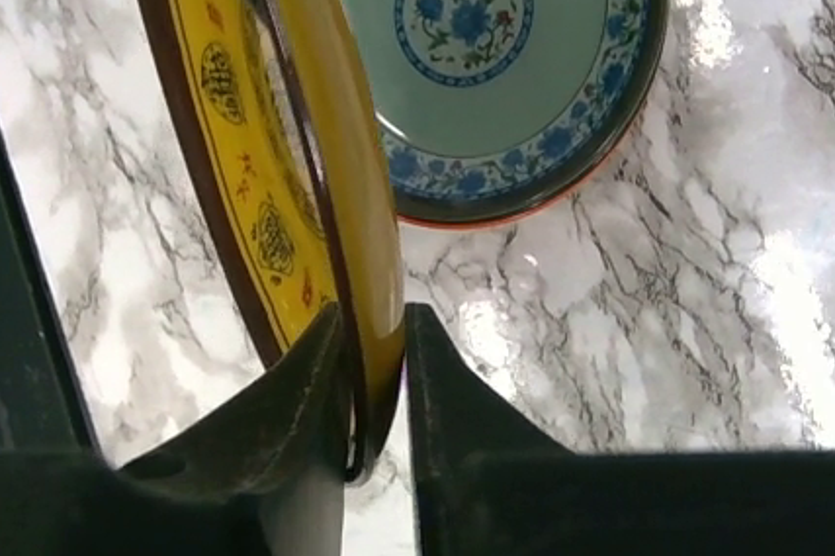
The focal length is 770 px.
> How far away is the mustard-yellow plate located at (329, 204) from the hand's fingertips? (in cm) Roughly is fine. Don't use digits.
five centimetres
